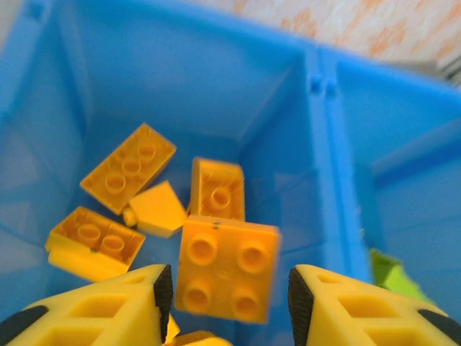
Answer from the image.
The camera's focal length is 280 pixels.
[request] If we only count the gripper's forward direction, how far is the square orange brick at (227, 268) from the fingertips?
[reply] 1.3 centimetres
